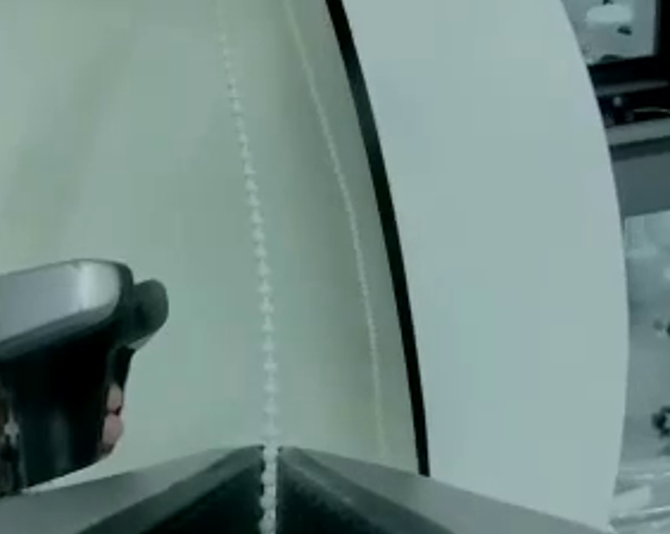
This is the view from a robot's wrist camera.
Q: What's the z-distance of the spot at (146, 214) from the camera? Measure in centimeters. Just the number.
A: 37.2
Q: What's the z-distance of the spot at (188, 487) from the camera? Measure in centimeters. Just the number.
A: 7.2
Q: What's the z-distance of the spot at (184, 148) from the camera? Measure in centimeters. Just the number.
A: 35.1
Q: What's the z-distance of the spot at (281, 245) from the camera? Measure in centimeters. Just the number.
A: 34.0
Q: What's the z-distance of the spot at (65, 497) from the camera? Measure in centimeters. Just the number.
A: 5.6
